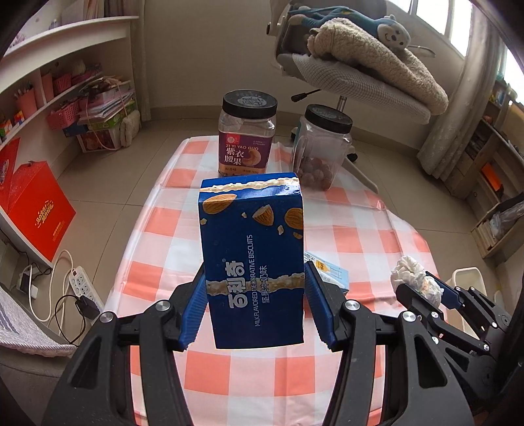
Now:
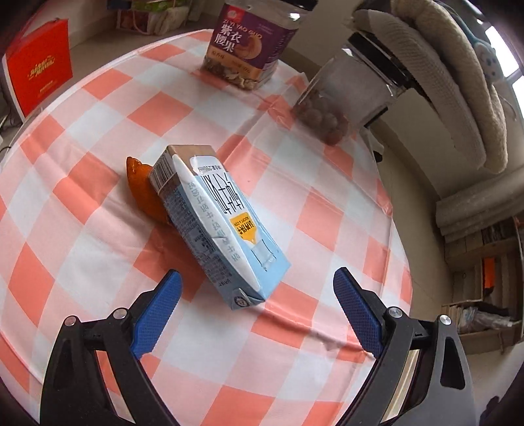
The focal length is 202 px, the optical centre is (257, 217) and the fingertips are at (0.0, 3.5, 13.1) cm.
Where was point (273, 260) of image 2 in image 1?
[340, 273]
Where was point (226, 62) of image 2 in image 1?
[239, 172]
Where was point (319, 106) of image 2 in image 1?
[308, 169]
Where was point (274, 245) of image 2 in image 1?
[336, 266]
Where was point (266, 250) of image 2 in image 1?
[335, 271]
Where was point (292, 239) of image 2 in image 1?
[340, 259]
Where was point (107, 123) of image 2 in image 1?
[194, 250]
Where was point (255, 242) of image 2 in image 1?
[329, 270]
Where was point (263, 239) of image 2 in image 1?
[330, 267]
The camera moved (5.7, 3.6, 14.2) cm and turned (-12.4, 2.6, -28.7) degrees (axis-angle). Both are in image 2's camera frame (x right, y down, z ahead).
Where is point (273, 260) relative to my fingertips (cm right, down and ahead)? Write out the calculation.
In image 1: (340, 273)
Lens distortion: too large to triangulate
Depth ≈ 14.2 cm
Right of the camera = (x - centre x) · depth / focal length = (273 - 257) · 14.2 / 202 = 1.1 cm
Down from the camera = (y - centre y) · depth / focal length = (260 - 217) · 14.2 / 202 = 3.0 cm
From the fingertips = (right, down, depth) - fingertips = (1.1, 3.0, 14.2) - (0.0, 3.5, 13.1) = (1.1, -0.5, 1.1) cm
Is that point where the fingertips would close? maybe
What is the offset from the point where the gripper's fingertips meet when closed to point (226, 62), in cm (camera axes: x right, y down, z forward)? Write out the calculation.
In image 1: (239, 172)
Lens distortion: too large to triangulate
Depth ≈ 21.4 cm
Right of the camera ≈ -4.2 cm
Down from the camera ≈ -21.1 cm
From the fingertips = (right, down, depth) - fingertips = (-4.2, -21.1, 21.4) - (0.0, 3.5, 13.1) = (-4.2, -24.6, 8.3) cm
Is that point where the fingertips would close? no
